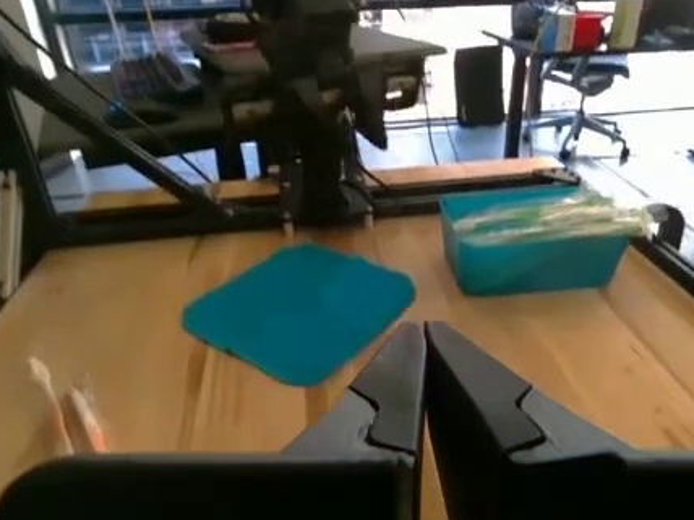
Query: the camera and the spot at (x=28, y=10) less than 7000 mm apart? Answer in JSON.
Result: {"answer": true}
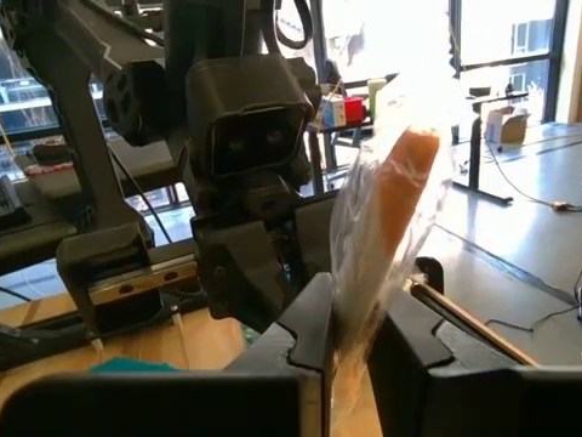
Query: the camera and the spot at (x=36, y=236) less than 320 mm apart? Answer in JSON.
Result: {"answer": false}
